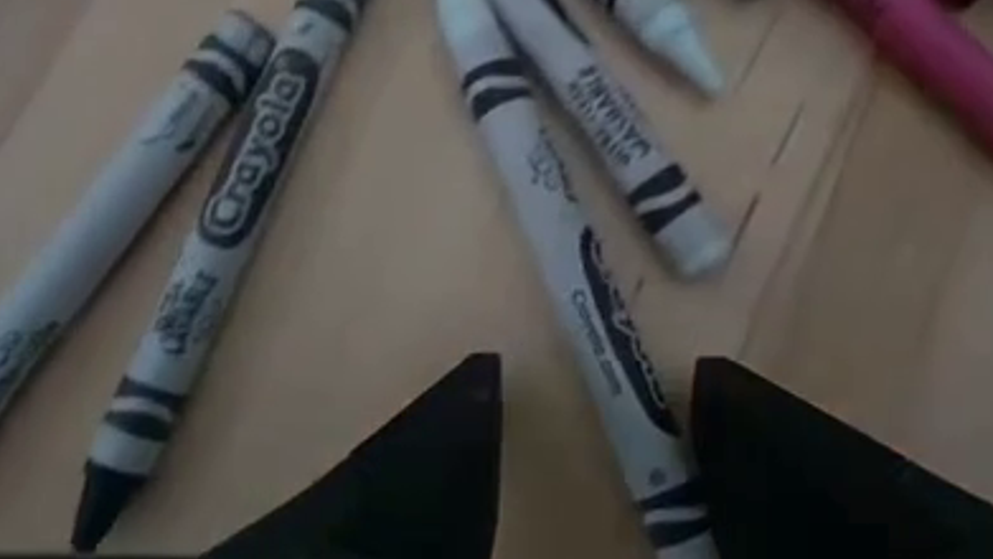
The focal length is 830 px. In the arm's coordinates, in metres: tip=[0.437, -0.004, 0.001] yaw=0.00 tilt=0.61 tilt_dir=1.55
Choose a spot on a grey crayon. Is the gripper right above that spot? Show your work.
Grey crayon: at (593, 316)
Where the gripper would land: (605, 400)
Error right in the image ≈ -0.002 m
Error up in the image ≈ 0.010 m
Image right, in the arm's axes = (cos(yaw), sin(yaw)) = (cos(0.00), sin(0.00)) = (1.000, 0.000)
Image up, in the arm's axes = (-sin(yaw), cos(yaw)) = (0.000, 1.000)
Move = error right · image right + error up · image up = -0.002 · (1.000, 0.000) + 0.010 · (0.000, 1.000) = (-0.002, 0.010) m
Target = tip + move = (0.437, -0.004) + (-0.002, 0.010) = (0.435, 0.006) m
Distance to move = √((-0.002)² + 0.010²) = 0.010 m
Lined up (within 0.02 m)? 0.010 < 0.02, so yes
